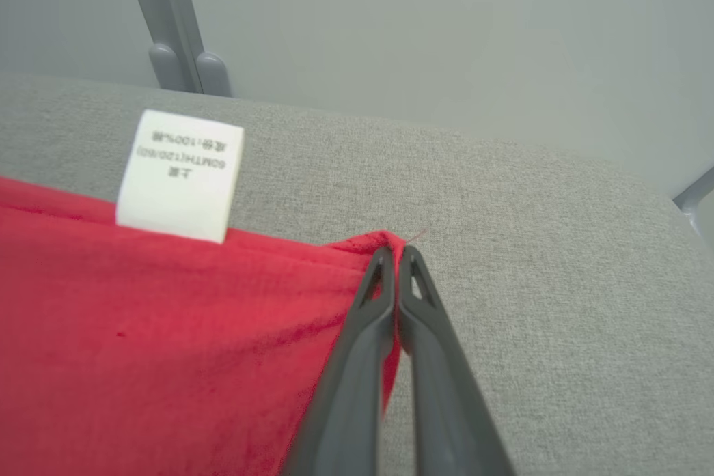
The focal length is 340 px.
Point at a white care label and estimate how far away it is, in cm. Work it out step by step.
Position in the image: (180, 176)
Edge pixels: (169, 233), (190, 116)
Span in the image = sqrt((190 - 169)^2 + (233 - 116)^2) = 119 px
True span: about 3.6 cm
Depth = focal length * true span / span in the image = 340 * 3.6 / 119 = 10.3 cm
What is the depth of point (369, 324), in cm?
7.4
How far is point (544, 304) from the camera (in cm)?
17.9
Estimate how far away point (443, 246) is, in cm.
18.9
